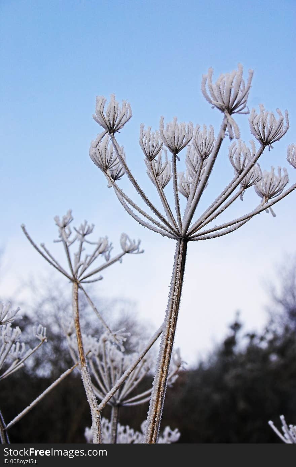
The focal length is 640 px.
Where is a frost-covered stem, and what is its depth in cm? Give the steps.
Pixel: (166, 343)
Endpoints: (150, 443), (183, 238)
Size in the image = sqrt((183 - 150)^2 + (443 - 238)^2) = 208 px
Real size ≈ 13.0 cm
Depth = focal length * real size / size in the image = 640 * 13.0 / 208 = 40.0 cm
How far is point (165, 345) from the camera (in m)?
0.40
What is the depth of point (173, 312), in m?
0.40
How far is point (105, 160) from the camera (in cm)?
43.0
